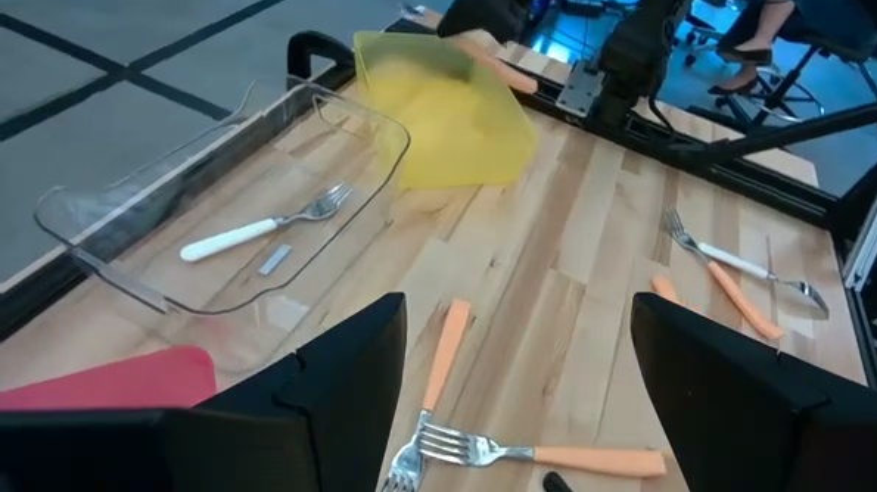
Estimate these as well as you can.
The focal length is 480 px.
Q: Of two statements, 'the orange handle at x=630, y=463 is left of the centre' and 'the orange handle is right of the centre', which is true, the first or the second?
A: the second
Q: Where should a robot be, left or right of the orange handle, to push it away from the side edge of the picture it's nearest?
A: right
